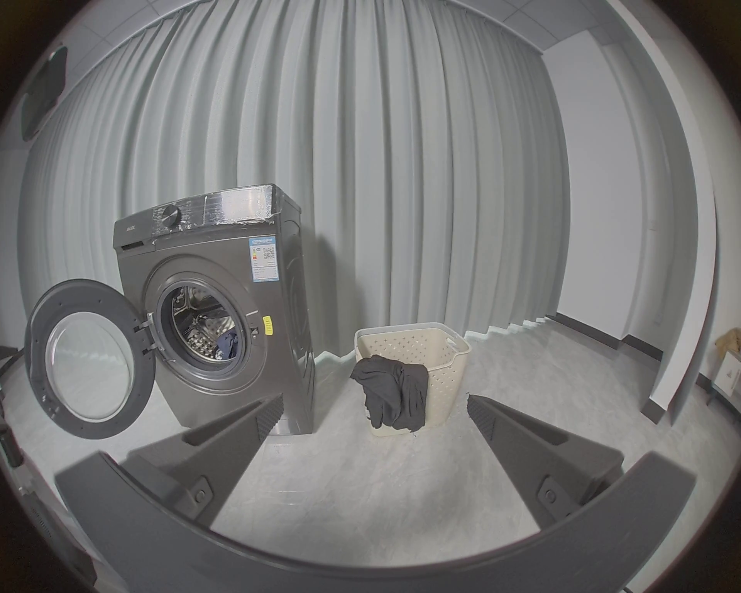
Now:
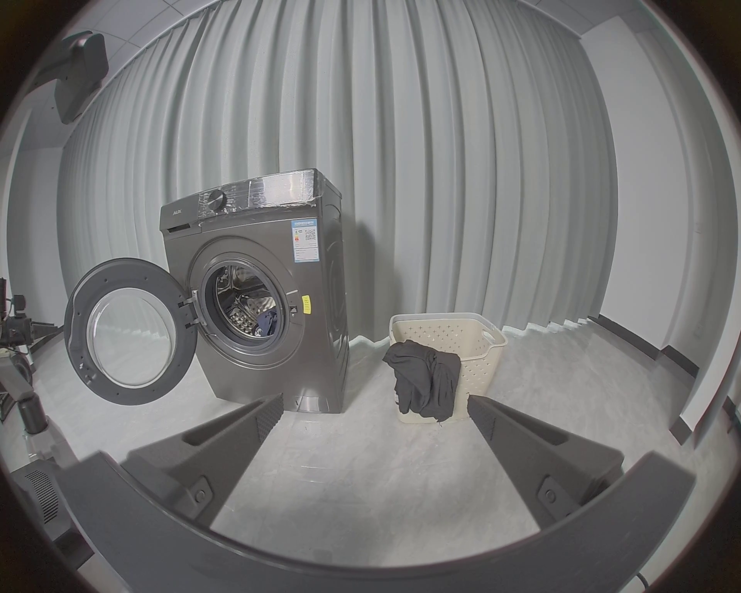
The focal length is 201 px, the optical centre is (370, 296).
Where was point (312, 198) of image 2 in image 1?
[270, 215]
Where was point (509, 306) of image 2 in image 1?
[470, 311]
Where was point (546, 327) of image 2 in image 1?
[507, 329]
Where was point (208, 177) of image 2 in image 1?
[165, 189]
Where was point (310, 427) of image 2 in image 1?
[282, 450]
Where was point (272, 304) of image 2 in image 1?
[232, 324]
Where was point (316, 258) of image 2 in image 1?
[276, 277]
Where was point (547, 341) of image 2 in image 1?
[509, 342]
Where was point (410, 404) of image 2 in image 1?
[381, 418]
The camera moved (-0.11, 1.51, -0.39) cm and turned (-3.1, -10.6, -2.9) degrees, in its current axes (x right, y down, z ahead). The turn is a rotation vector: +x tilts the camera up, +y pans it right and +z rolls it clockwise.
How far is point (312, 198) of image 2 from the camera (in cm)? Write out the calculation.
Match in image 1: (270, 215)
Lens distortion: too large to triangulate
Depth: about 44.9 cm
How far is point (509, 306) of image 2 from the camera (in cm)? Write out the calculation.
Match in image 1: (470, 311)
Lens distortion: too large to triangulate
Depth: about 118.6 cm
